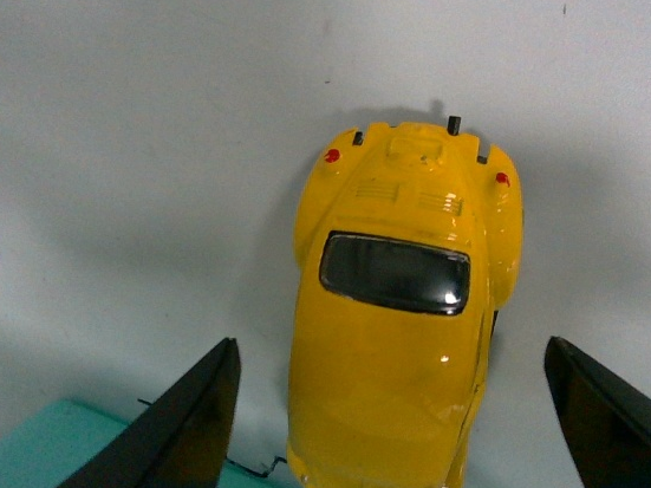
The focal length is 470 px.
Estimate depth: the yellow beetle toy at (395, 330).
0.080 m
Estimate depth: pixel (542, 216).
0.102 m
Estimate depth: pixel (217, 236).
0.130 m
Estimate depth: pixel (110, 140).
0.128 m
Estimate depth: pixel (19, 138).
0.136 m
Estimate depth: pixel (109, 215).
0.138 m
